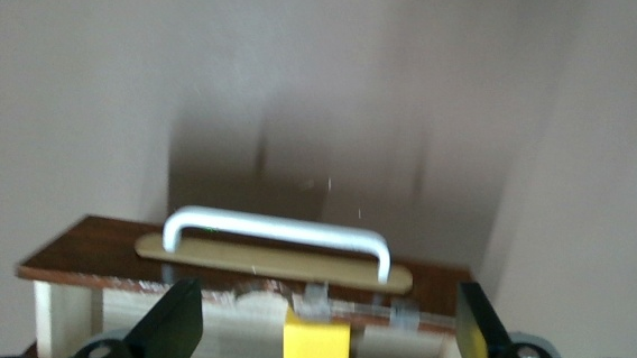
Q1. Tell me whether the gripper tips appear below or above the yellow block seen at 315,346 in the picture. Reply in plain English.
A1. In the picture, the gripper tips are above the yellow block seen at 315,346.

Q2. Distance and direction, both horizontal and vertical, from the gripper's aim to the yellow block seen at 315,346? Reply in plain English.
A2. 22 mm to the left and 115 mm down to line up with the yellow block seen at 315,346.

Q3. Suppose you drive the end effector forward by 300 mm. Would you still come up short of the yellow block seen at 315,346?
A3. No

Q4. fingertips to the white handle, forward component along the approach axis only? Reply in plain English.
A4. 143 mm from the fingertips.

